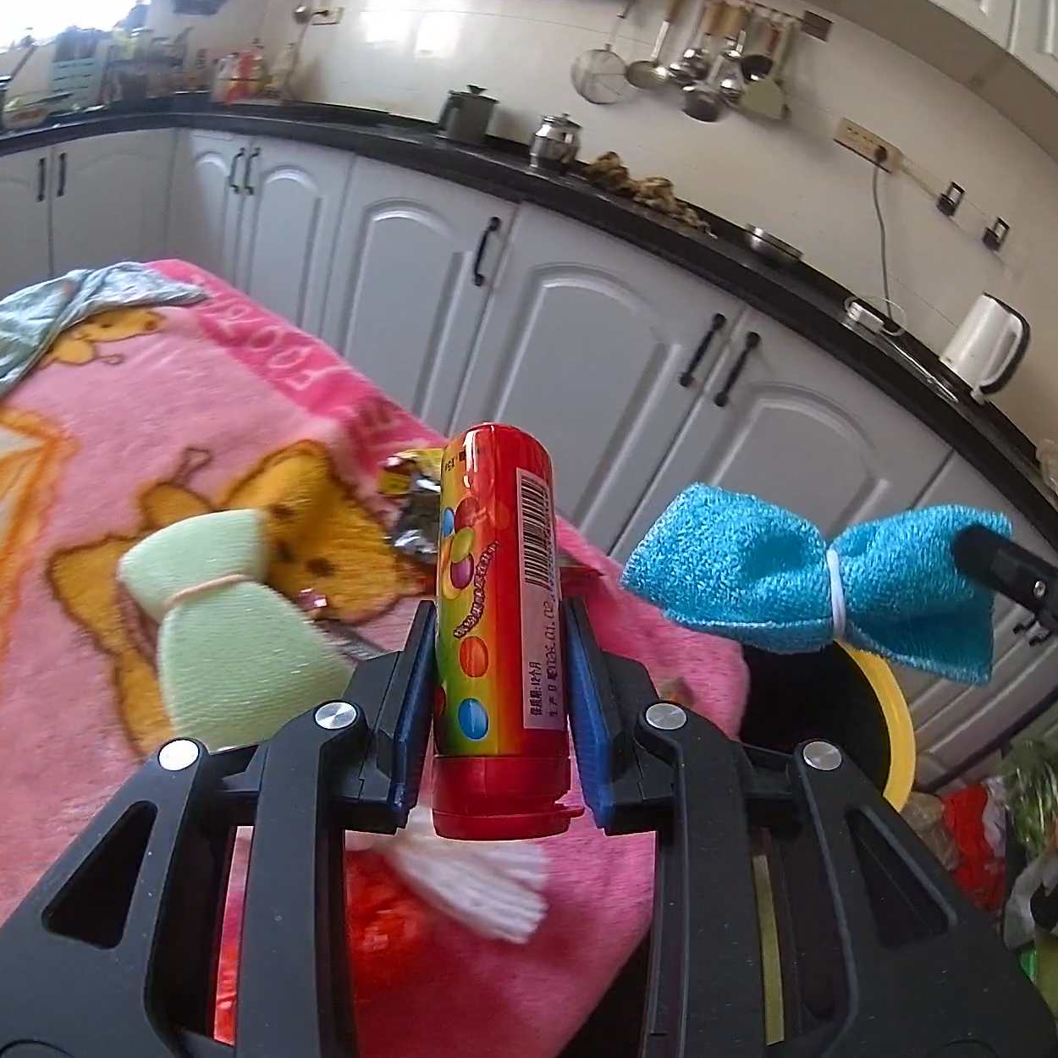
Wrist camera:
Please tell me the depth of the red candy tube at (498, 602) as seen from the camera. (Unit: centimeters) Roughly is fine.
I'd estimate 10 cm.
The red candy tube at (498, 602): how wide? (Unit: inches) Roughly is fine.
Looks like 1 in.
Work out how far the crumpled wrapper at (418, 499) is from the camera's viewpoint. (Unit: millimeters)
Roughly 303 mm.
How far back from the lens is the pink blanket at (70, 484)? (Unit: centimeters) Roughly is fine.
About 26 cm from the camera.
